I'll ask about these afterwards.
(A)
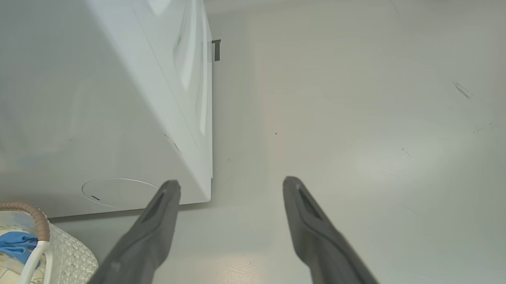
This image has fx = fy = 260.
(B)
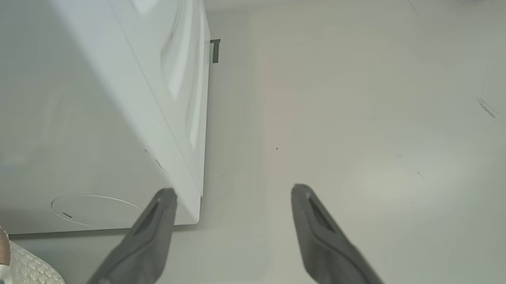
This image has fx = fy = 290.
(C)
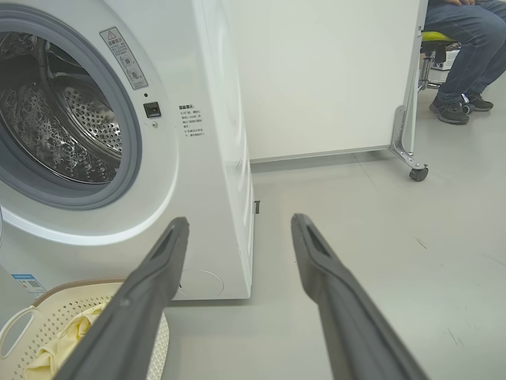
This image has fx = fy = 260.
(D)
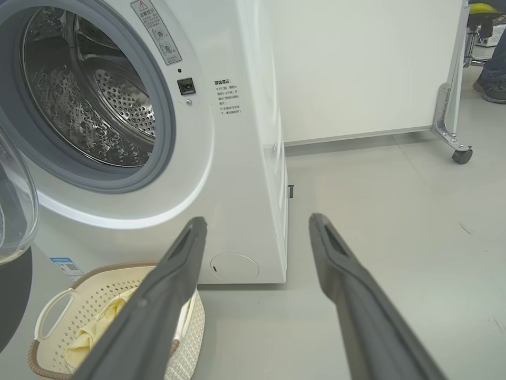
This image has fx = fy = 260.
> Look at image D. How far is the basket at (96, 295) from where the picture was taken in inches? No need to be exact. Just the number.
22
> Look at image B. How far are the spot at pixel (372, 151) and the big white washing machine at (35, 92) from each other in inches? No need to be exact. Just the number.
16
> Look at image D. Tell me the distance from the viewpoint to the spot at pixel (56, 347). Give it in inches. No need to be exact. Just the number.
19
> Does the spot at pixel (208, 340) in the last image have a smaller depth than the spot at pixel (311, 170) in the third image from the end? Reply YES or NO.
NO
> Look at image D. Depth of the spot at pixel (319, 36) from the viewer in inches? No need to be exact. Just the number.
32
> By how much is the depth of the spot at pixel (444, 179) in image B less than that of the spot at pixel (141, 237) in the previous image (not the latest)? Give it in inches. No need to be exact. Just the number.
3
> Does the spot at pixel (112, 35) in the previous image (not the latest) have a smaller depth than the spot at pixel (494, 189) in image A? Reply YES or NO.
YES
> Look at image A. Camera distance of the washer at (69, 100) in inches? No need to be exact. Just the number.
7
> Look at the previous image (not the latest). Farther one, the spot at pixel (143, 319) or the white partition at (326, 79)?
white partition at (326, 79)
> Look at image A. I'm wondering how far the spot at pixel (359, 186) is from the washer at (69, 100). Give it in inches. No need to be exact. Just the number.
15
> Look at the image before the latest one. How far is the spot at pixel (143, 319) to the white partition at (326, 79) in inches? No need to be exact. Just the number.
39
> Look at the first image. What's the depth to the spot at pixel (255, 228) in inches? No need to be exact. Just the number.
15
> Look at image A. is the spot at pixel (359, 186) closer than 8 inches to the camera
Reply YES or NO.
NO
